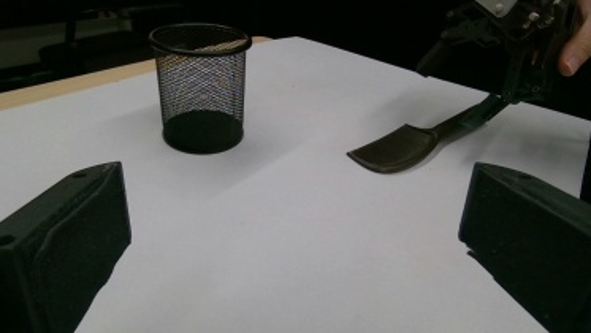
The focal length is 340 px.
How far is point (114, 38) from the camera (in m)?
1.26
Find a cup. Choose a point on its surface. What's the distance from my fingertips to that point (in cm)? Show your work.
Where the fingertips would meet: pixel (303, 194), depth: about 11.2 cm
Cup: pixel (200, 86), depth: about 29.0 cm
Ahead = object depth - fingertip depth = 29.0 - 11.2 = 17.8 cm
Right of the fingertips: about -7.0 cm
Down from the fingertips: about -8.0 cm
Total distance = sqrt(ahead^2 + right^2 + down^2) = sqrt(17.8^2 + (-7.0)^2 + (-8.0)^2) = 20.7 cm
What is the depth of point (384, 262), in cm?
24.2
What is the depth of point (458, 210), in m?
0.29
